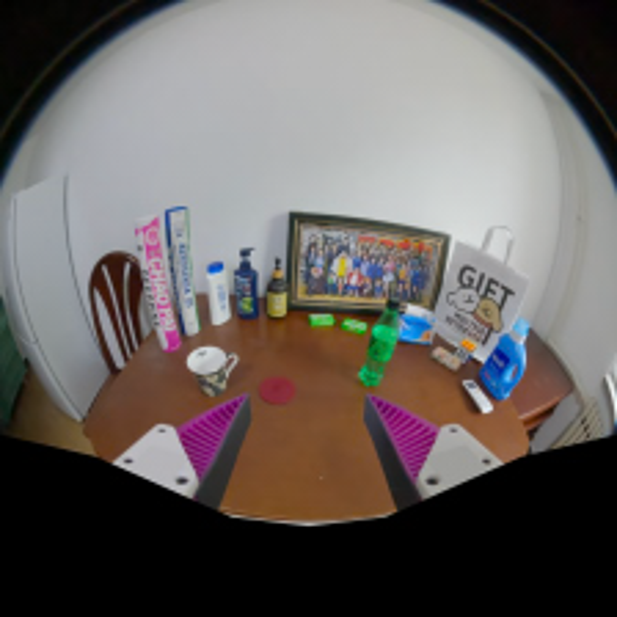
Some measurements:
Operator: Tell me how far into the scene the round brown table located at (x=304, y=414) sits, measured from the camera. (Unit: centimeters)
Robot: Somewhere near 50.7 cm.
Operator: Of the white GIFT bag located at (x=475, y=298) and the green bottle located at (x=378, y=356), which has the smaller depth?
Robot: The green bottle is closer to the camera.
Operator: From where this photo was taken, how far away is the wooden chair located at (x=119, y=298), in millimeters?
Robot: I'd say 781 mm.
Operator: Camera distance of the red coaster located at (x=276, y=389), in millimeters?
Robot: It's about 564 mm away.
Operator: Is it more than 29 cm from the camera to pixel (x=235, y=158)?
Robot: yes
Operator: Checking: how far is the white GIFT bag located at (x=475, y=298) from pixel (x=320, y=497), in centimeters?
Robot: My estimate is 73.2 cm.
